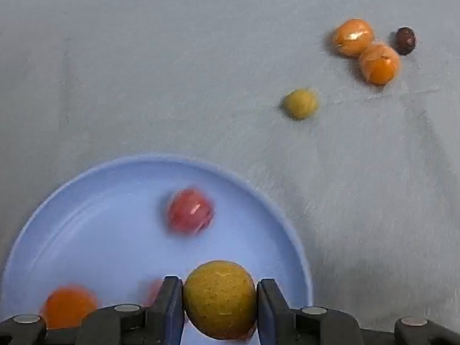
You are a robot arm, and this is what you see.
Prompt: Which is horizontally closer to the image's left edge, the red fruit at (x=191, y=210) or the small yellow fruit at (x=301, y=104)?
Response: the red fruit

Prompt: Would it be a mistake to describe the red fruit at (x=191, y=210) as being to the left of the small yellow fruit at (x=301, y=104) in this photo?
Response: no

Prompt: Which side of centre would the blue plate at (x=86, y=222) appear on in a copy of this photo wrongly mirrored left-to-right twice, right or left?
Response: left

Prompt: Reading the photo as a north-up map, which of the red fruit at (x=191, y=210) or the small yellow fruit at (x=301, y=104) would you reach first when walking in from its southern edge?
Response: the red fruit

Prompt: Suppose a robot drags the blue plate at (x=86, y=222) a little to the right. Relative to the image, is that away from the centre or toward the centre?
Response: toward the centre

